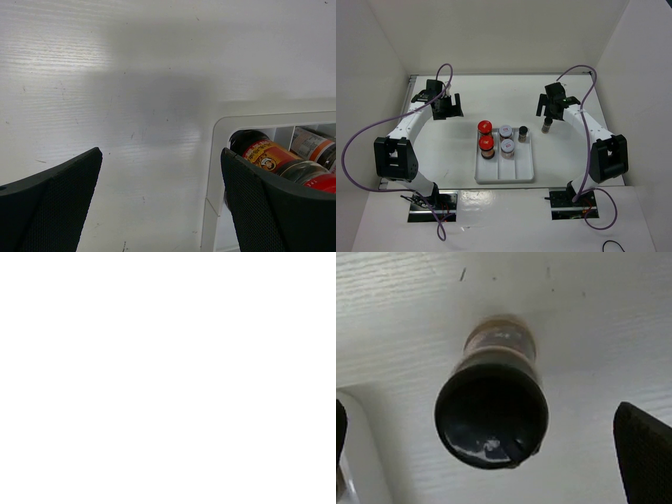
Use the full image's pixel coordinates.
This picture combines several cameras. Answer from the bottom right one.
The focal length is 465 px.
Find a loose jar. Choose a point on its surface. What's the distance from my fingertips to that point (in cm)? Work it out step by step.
Where the fingertips would meet: at (477, 412), depth ≈ 14.9 cm
Loose jar: at (492, 416), depth ≈ 16.2 cm
Ahead = object depth − fingertip depth = 16.2 − 14.9 = 1.3 cm
Right of the fingertips ≈ 0.4 cm
Down from the fingertips ≈ 0.3 cm
Total distance = √(ahead² + right² + down²) = √(1.3² + 0.4² + 0.3²) = 1.4 cm
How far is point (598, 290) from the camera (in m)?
0.253
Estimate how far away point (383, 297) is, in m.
0.259
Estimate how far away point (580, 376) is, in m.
0.265
